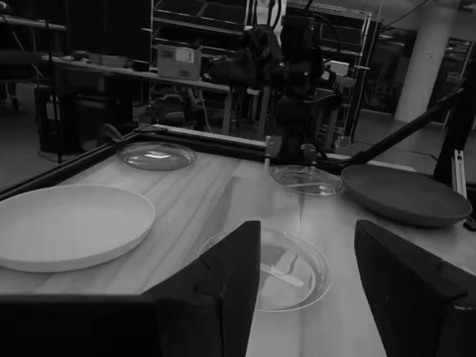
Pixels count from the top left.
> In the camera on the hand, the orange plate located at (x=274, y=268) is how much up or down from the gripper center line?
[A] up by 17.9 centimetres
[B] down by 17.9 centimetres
B
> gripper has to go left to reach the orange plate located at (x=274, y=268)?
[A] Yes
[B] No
A
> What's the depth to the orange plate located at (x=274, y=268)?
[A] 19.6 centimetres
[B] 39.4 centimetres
B
